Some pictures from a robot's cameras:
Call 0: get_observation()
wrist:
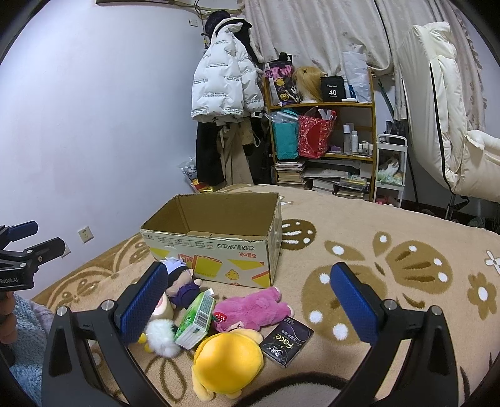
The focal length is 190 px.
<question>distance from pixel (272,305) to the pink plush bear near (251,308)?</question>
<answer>1.2 inches</answer>
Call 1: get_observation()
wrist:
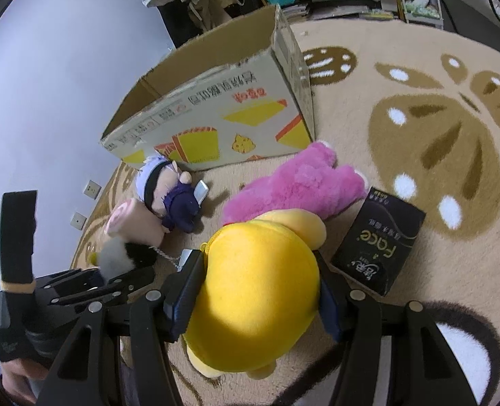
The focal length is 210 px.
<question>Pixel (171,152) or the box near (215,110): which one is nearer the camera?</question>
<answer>The box near (215,110)</answer>
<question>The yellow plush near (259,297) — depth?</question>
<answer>3.3 inches</answer>
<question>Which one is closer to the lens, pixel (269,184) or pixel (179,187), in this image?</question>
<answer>Pixel (269,184)</answer>
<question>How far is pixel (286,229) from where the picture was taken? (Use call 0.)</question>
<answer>17.8 inches</answer>
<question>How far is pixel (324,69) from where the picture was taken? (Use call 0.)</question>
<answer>38.4 inches</answer>
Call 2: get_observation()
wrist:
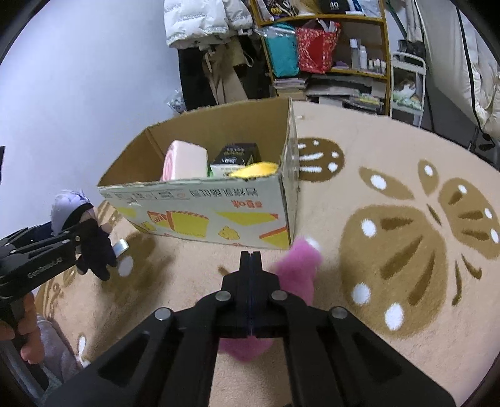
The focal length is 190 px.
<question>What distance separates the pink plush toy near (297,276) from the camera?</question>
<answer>7.1 inches</answer>
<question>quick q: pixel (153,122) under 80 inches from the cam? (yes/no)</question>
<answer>Yes</answer>
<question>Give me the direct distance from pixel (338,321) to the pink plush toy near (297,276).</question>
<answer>4.9 inches</answer>
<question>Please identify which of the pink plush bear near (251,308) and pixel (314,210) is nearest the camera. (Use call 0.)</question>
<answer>The pink plush bear near (251,308)</answer>
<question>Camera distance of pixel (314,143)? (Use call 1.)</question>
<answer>6.5 inches</answer>
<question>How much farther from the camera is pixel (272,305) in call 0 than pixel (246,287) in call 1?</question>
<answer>6.1 inches</answer>
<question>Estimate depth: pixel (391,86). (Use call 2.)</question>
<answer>24.5 inches</answer>
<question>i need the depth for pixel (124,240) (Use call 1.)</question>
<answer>7.3 inches</answer>
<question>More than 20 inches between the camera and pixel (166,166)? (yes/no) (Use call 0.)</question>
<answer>Yes</answer>
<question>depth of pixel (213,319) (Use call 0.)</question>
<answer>8.8 inches</answer>
